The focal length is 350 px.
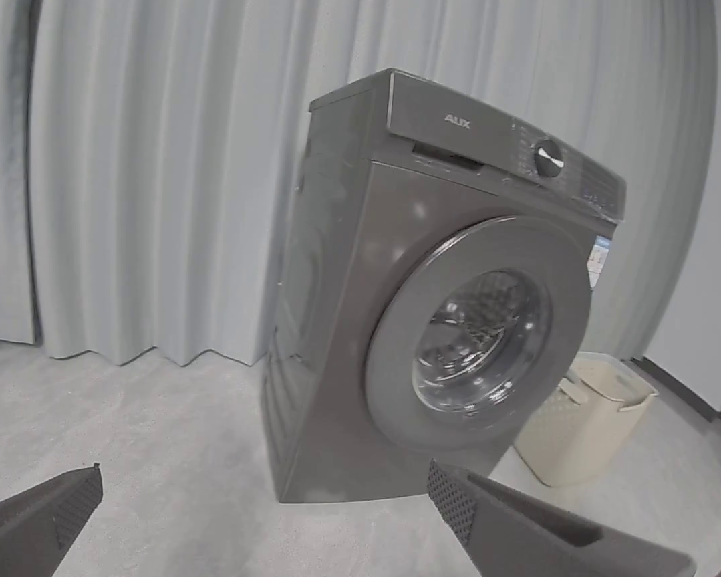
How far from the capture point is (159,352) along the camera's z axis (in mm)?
1027

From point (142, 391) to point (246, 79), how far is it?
930mm

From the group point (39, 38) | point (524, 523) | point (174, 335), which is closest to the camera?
point (524, 523)

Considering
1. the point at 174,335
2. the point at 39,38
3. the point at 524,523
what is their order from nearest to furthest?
the point at 524,523 < the point at 39,38 < the point at 174,335

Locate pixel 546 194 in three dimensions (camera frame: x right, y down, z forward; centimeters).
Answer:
(31.7, -15.3, 56.6)

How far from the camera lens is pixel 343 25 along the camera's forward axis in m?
0.813

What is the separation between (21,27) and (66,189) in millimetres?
455

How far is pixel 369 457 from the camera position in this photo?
0.685m

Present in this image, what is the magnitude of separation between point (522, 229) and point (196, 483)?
81.3 cm

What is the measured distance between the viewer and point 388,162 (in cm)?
45.0

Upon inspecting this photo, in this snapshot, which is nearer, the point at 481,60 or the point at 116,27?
the point at 116,27

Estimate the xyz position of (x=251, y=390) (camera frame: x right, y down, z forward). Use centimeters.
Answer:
(-33.0, 32.4, 102.4)

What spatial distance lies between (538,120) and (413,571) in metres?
1.436

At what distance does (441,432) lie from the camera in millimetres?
683

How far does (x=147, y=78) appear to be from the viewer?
0.675 meters

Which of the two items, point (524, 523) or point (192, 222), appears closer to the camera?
point (524, 523)

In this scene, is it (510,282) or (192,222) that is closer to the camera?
(510,282)

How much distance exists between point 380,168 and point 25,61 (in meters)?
0.923

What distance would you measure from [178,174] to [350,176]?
555mm

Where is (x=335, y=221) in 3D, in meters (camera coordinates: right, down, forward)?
(-0.037, -0.105, 0.547)

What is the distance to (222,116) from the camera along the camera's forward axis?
2.652ft

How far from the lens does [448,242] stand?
0.509 m

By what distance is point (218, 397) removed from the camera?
37.07 inches
